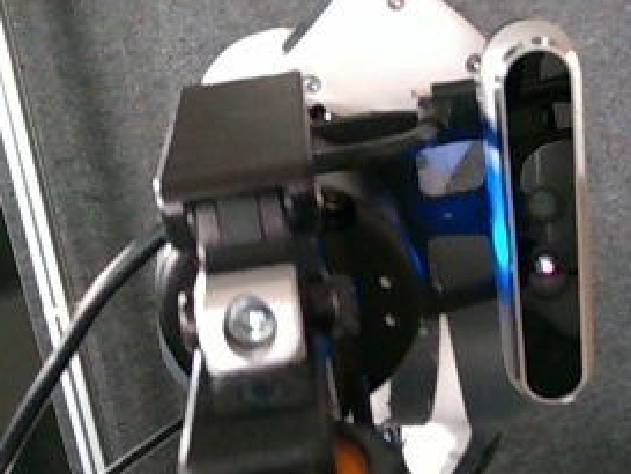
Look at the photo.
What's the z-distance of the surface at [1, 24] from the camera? That's 142.7 centimeters.
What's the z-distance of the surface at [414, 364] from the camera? That's 36.7 centimeters.
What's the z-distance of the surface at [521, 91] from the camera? That's 23.7 centimeters.
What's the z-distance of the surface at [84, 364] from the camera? That's 152.4 centimeters.
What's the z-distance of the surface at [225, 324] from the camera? That's 15.7 centimeters.
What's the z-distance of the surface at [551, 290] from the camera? That's 24.8 centimeters.
